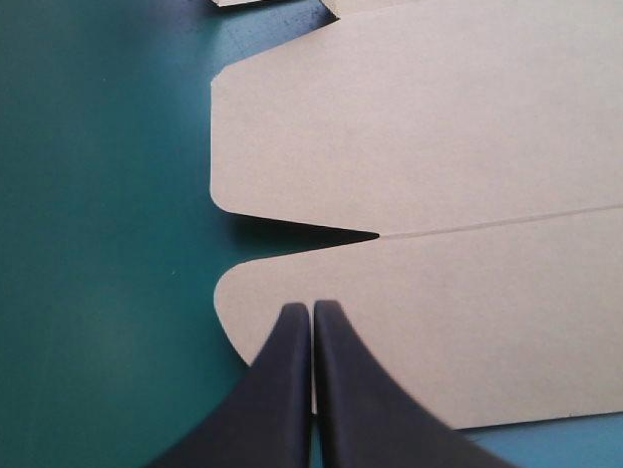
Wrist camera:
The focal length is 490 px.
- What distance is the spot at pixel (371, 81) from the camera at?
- approx. 14.4 inches
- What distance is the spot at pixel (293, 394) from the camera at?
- approx. 3.1 inches
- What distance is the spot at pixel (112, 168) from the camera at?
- approx. 14.2 inches
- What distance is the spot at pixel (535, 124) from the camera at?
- approx. 12.7 inches
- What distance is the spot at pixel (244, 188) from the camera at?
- approx. 13.1 inches
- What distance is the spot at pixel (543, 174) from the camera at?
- approx. 11.9 inches
